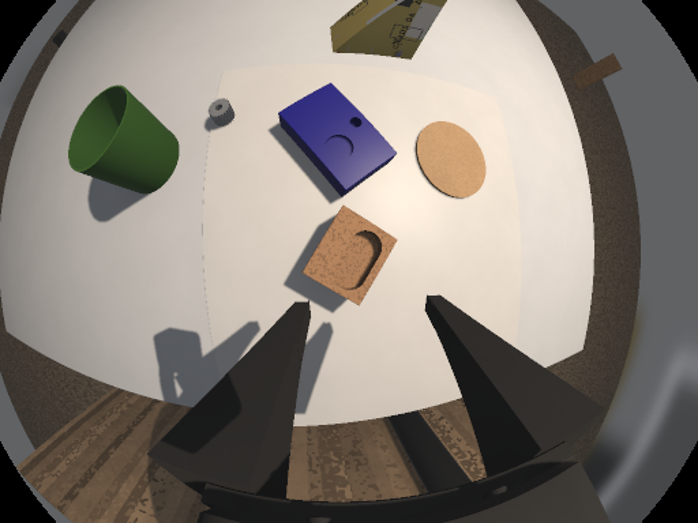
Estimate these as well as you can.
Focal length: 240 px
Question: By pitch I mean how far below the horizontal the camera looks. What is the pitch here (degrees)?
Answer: 81

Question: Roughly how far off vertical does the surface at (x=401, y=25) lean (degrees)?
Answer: 0

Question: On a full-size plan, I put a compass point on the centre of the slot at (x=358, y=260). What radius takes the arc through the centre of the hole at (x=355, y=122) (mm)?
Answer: 129

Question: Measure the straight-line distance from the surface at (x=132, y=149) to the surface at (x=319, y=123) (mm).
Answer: 169

